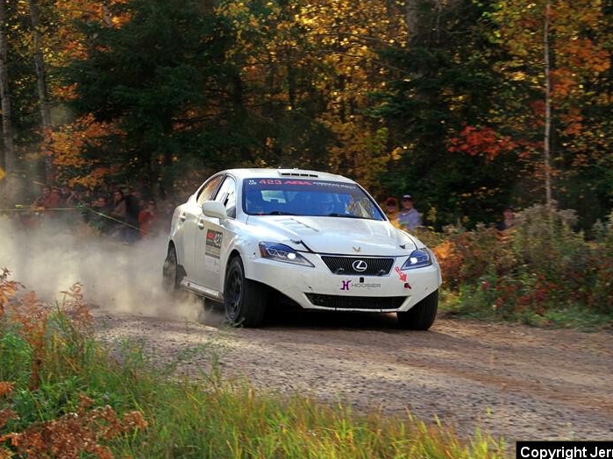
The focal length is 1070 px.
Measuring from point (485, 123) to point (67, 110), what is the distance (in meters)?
12.1

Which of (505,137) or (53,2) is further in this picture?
(53,2)

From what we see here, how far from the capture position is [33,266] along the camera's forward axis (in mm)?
18462

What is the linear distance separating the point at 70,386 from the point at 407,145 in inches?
711

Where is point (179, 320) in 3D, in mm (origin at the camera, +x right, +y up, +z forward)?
(-1414, -1010, 11949)

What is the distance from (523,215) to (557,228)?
492 millimetres

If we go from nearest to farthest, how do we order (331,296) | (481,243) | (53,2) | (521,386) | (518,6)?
(521,386) → (331,296) → (481,243) → (518,6) → (53,2)

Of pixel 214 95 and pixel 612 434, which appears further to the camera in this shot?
pixel 214 95

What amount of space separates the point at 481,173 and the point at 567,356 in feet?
48.4

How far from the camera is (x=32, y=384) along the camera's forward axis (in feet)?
25.9

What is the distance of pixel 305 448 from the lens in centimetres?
590

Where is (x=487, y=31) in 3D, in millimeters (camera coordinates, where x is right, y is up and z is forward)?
(4100, 4508, 24405)

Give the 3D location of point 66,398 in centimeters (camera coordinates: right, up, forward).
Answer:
(-170, -120, 762)

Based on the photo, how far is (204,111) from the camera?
31.0 m

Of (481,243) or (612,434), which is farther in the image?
(481,243)

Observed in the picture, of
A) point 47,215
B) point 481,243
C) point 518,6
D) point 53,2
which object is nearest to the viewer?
point 481,243

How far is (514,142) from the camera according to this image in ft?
76.8

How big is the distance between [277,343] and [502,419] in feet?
11.1

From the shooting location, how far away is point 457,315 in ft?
44.9

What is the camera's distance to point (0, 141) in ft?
148

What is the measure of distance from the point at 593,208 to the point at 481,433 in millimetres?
17027

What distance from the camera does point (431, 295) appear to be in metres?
11.3

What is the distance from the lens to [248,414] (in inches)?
256
